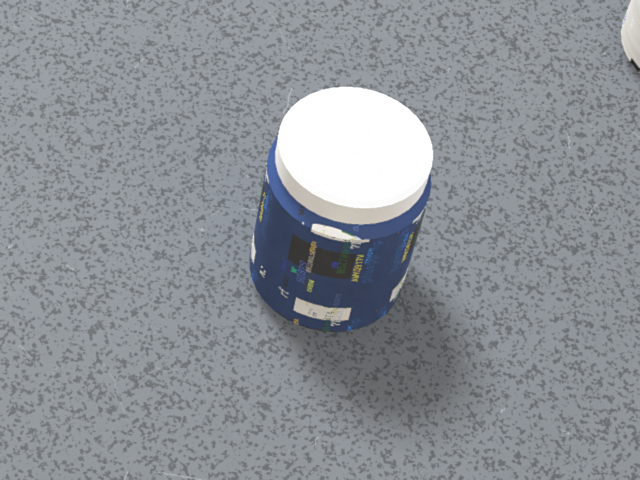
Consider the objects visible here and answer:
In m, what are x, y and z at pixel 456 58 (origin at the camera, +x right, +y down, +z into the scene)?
(0.069, -0.092, 0.947)

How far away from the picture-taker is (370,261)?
790mm

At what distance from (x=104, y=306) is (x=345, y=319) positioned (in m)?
0.107

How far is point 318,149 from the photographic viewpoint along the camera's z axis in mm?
775

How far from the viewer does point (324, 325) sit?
82.5 cm

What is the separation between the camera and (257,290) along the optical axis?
83.6 cm

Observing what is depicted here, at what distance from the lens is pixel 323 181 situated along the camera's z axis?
2.511 ft

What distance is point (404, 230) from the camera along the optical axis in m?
0.784

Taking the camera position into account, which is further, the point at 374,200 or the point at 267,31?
the point at 267,31

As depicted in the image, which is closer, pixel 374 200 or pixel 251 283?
pixel 374 200

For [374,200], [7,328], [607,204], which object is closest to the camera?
[374,200]

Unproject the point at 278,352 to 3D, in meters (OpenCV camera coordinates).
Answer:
(-0.018, 0.050, 0.825)

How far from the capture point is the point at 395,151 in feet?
2.560

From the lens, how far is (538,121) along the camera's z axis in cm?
92.9

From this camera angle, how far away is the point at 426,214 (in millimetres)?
884

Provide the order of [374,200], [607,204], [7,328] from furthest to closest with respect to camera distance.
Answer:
1. [607,204]
2. [7,328]
3. [374,200]

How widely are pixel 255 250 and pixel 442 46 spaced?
0.185 metres

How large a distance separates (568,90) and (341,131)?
0.202 m

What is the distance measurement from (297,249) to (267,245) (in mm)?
23

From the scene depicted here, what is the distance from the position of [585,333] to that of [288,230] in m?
0.158

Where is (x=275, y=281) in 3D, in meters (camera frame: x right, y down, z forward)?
(-0.019, 0.018, 0.817)

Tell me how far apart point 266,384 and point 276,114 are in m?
0.155
